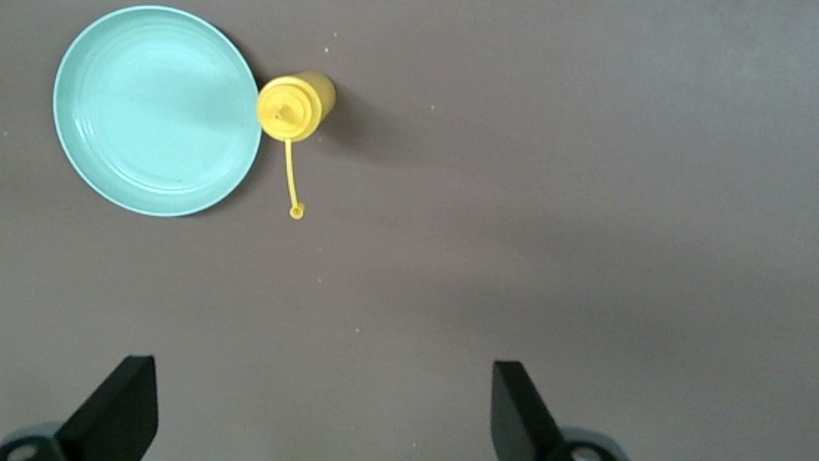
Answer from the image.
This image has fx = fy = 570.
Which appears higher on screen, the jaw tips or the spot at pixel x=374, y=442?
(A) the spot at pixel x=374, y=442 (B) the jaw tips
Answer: (B)
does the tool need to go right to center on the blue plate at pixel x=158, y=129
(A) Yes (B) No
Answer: (B)
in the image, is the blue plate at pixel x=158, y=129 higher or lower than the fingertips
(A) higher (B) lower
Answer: (A)
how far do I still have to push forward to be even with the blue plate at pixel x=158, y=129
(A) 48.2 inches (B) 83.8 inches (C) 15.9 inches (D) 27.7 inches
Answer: (C)
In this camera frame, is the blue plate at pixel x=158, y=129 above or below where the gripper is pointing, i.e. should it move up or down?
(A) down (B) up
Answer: (B)
